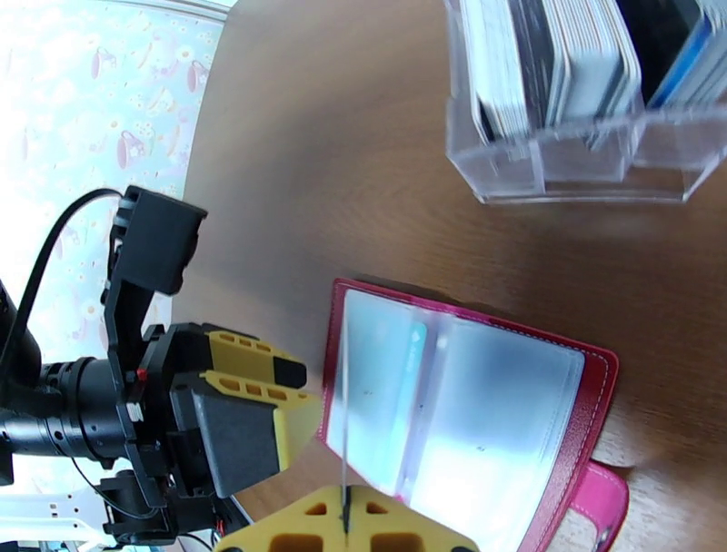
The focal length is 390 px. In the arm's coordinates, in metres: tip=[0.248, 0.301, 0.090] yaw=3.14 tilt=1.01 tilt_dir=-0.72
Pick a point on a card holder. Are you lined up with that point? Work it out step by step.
Card holder: at (473, 408)
Where the gripper would land, going straight down: (508, 435)
Gap right in the image ≈ -0.017 m
Gap up in the image ≈ 0.011 m
Image right, in the arm's axes = (cos(yaw), sin(yaw)) = (cos(3.14), sin(3.14)) = (-1.000, 0.002)
Image up, in the arm's axes = (-sin(yaw), cos(yaw)) = (-0.002, -1.000)
Move = gap right × image right + gap up × image up = -0.017 × (-1.000, 0.002) + 0.011 × (-0.002, -1.000) = (0.017, -0.011) m
Goal = tip + move = (0.248, 0.301) + (0.017, -0.011) = (0.265, 0.290) m
Distance to move = √(0.017² + (-0.011)²) = 0.02025 m
Lined up (within 0.02 m)? 0.02025 ≥ 0.02, so no
